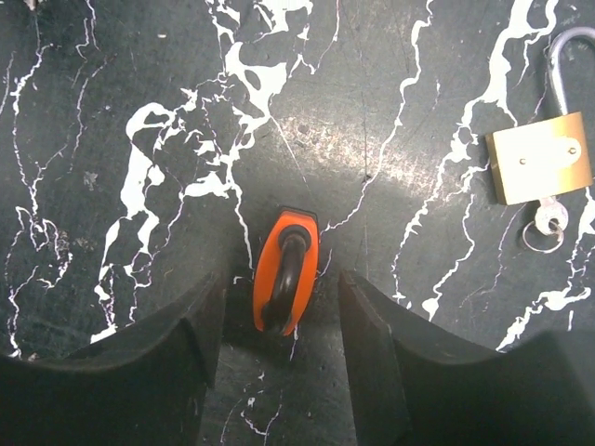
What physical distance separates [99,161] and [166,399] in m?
0.13

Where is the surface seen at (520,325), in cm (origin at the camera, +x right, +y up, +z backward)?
(10.0, -4.6, -18.3)

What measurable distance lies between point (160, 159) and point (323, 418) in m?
0.14

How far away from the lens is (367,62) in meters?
0.17

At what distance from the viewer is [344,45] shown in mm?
172

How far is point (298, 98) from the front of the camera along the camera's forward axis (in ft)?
0.57

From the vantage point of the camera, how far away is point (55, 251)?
17.8 centimetres

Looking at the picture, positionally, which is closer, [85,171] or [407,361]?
[407,361]

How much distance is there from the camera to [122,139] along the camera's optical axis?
0.17 metres

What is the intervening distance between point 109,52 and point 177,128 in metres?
0.04

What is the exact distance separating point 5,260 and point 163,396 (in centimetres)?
14.8

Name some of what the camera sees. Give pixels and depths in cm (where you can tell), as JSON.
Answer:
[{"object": "small key", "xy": [551, 216], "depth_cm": 17.3}, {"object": "orange padlock", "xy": [305, 251]}, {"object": "brass padlock", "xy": [541, 165], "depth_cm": 16.5}]

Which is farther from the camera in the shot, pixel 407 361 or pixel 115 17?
pixel 115 17

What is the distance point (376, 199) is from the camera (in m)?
0.18

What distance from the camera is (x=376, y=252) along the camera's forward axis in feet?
0.59

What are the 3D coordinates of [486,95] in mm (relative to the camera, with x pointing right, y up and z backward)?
(81, 55, -174)

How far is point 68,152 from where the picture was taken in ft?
0.57
